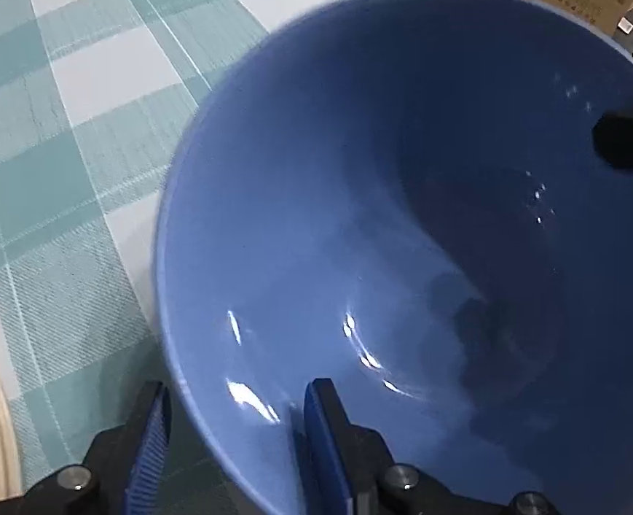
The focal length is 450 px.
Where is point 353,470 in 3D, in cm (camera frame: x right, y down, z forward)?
(0.9, 4.2, 8.2)

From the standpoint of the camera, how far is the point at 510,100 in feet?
0.504

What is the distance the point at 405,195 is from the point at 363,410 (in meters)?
0.087

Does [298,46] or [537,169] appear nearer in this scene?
[298,46]

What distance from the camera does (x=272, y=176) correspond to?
0.146 meters

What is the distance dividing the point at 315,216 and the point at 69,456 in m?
0.153

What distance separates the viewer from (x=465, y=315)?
17.9 centimetres

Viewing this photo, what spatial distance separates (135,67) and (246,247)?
20.1 centimetres

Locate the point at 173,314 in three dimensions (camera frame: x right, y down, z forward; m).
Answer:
(-0.033, 0.013, 0.100)

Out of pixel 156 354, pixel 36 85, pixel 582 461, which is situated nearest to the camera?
pixel 582 461

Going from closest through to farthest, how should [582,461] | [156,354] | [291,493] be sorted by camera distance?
[291,493]
[582,461]
[156,354]

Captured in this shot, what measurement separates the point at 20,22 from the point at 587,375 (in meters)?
0.440

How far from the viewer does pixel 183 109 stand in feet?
0.822

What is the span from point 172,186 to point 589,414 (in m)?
0.158

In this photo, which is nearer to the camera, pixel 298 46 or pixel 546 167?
pixel 298 46

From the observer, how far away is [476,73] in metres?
0.151

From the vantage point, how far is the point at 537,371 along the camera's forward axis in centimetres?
16.1

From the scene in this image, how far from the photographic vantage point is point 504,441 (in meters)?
0.144

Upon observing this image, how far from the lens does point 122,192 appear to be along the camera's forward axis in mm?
223

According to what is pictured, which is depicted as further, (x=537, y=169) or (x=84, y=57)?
(x=84, y=57)

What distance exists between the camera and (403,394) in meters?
0.165

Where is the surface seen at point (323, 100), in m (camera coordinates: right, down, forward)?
(0.004, -0.055, 0.150)

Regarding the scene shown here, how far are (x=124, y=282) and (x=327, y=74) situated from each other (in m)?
0.137
